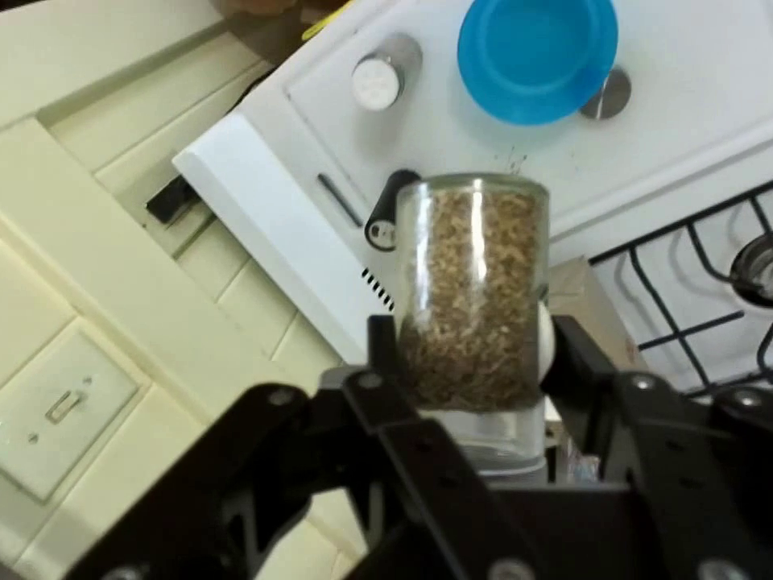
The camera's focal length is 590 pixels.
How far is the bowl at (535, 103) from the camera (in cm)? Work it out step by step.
Actual size ≈ 12.2 cm
Edges: (457, 62), (613, 62)
Size in the image = 613 - 457 = 156 px
Distance = focal length * actual size / size in the image = 590 * 12.2 / 156 = 46.1 cm
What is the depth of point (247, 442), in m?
0.104
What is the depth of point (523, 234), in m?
0.145
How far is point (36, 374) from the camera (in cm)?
43.7
